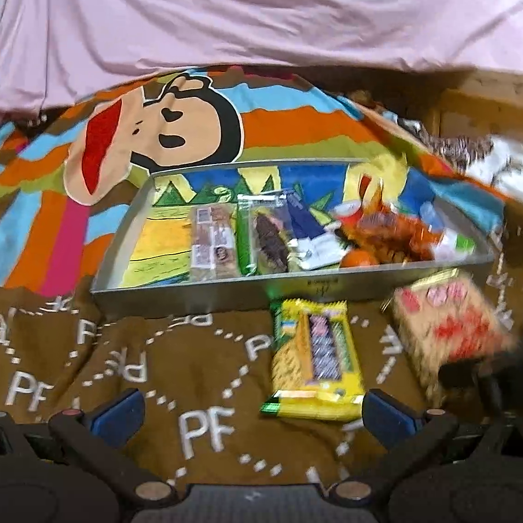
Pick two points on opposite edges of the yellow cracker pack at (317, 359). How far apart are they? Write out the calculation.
True span ≈ 5.1 cm
Opposite edges: (273, 356), (358, 362)
Apparent span = sqrt((358 - 273)^2 + (362 - 356)^2) = 85 px
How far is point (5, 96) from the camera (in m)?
0.506
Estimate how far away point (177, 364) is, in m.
0.212
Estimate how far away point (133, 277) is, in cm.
31.8
